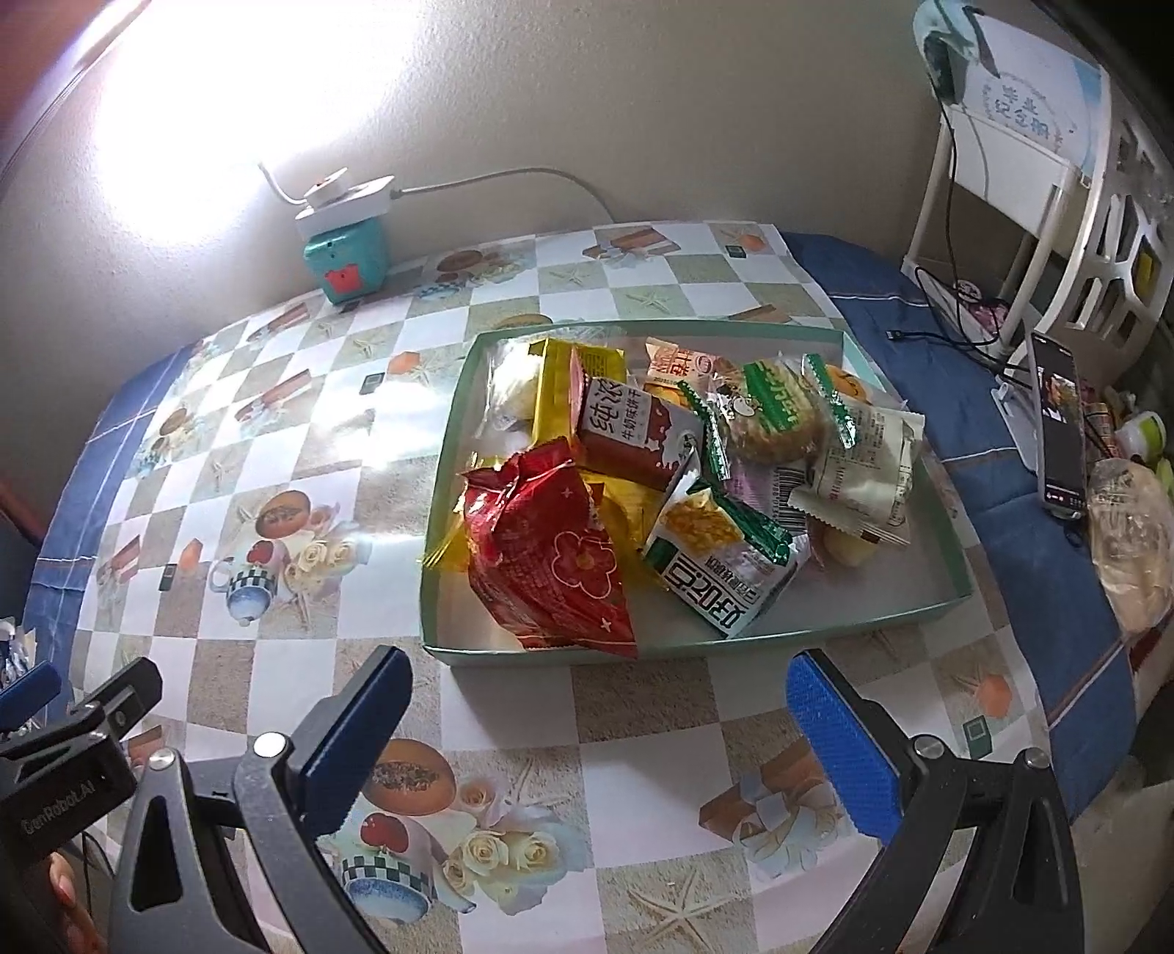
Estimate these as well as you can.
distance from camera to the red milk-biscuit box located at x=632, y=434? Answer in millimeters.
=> 200 mm from the camera.
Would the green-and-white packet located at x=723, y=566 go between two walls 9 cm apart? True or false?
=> True.
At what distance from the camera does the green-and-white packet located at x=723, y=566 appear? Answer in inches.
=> 7.4 in, roughly.
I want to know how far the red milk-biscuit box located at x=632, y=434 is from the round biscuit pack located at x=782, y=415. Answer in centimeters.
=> Around 7.0 cm.
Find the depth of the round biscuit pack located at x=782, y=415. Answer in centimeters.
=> The camera is 18.8 cm from the round biscuit pack located at x=782, y=415.
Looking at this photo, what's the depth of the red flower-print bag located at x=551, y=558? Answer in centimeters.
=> 16.4 cm or so.
